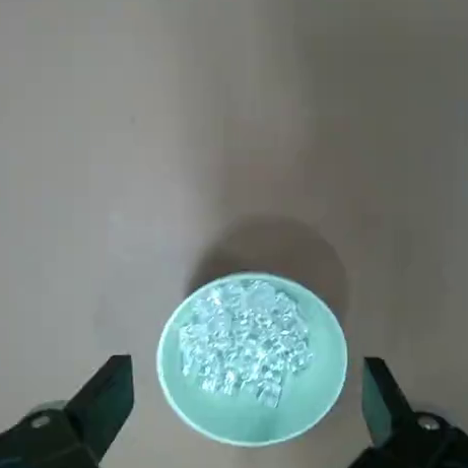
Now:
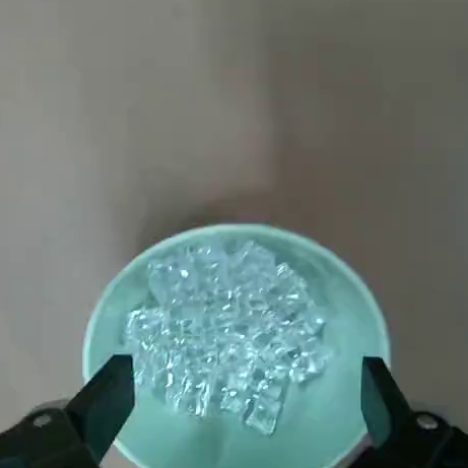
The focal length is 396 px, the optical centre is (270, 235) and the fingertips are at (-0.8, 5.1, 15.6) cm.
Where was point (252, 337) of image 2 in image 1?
[261, 342]
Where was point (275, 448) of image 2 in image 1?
[278, 415]
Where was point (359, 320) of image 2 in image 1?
[330, 332]
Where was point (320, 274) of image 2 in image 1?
[304, 301]
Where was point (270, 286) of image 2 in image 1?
[272, 308]
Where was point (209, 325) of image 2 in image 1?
[232, 334]
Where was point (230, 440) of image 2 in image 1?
[248, 410]
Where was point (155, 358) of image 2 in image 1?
[198, 357]
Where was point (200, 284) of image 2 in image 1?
[227, 308]
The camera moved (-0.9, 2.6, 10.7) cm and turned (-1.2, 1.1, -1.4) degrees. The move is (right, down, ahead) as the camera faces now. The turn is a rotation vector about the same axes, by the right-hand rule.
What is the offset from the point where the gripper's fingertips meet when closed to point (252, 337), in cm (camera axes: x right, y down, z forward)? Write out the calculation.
Same point in image 1: (261, 342)
Lens distortion: small
Corrected for the turn = (261, 342) rotated by (1.2, -1.1, 1.4) degrees = (251, 333)
Shift in y = 333 - 337 = -4 px, too small to triangulate
Depth ≈ 20.8 cm
Right of the camera = (x - centre x) × depth / focal length = (252 - 270) × 20.8 / 396 = -0.9 cm
Down from the camera = (y - centre y) × depth / focal length = (337 - 235) × 20.8 / 396 = 5.4 cm
From the fingertips = (right, down, depth) - fingertips = (-0.9, 5.4, 20.8) - (-0.8, 5.1, 15.6) = (-0.1, 0.3, 5.2) cm
Would the fingertips close on that exact spot? no
